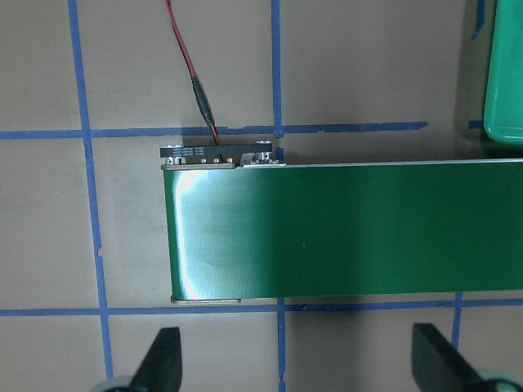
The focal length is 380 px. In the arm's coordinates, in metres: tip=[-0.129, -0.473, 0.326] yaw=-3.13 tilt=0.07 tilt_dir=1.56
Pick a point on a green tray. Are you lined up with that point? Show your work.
Green tray: at (503, 106)
Going straight down, the gripper lands at: (275, 208)
Gap right in the picture ≈ 0.283 m
Gap up in the picture ≈ 0.112 m
Picture right, in the arm's axes = (cos(yaw), sin(yaw)) = (cos(-3.13), sin(-3.13)) = (-1.000, -0.012)
Picture up, in the arm's axes = (-sin(yaw), cos(yaw)) = (0.012, -1.000)
Move = gap right × picture right + gap up × picture up = 0.283 × (-1.000, -0.012) + 0.112 × (0.012, -1.000) = (-0.282, -0.115) m
Target = tip + move = (-0.129, -0.473) + (-0.282, -0.115) = (-0.411, -0.588) m
Length of the move = √((-0.282)² + (-0.115)²) = 0.305 m
Lined up (within 0.02 m)? 0.305 ≥ 0.02, so no
